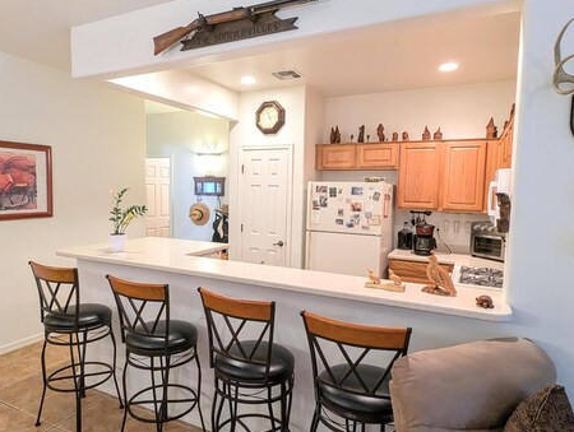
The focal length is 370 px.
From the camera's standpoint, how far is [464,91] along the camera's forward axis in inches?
166

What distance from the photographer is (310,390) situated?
2.16 metres

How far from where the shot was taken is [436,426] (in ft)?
4.20

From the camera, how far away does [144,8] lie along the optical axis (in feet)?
8.25

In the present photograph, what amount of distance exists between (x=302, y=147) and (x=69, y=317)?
2958 millimetres

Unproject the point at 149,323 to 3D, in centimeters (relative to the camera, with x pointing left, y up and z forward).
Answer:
(92, -72, 246)

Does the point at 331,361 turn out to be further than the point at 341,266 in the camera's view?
No

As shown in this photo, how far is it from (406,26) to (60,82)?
3.51m

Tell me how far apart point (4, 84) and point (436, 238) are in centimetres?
475

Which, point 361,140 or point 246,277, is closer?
point 246,277

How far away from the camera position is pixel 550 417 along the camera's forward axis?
1.23 metres

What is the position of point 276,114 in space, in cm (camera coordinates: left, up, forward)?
(14, 121, 445)

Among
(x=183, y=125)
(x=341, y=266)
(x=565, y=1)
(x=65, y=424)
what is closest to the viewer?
(x=565, y=1)

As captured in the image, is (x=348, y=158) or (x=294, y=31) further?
(x=348, y=158)

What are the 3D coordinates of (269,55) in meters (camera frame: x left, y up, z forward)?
(0.16, 1.41, 3.28)

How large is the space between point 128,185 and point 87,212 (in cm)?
59

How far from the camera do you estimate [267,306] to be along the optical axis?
1.76 m

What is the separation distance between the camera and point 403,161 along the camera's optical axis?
4.33 m

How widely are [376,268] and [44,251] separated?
3470 mm

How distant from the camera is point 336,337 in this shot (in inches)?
63.0

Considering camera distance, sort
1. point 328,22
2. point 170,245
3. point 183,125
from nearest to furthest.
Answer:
point 328,22, point 170,245, point 183,125

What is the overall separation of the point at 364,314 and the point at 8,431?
2.42 metres

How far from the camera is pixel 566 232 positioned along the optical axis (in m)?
1.62
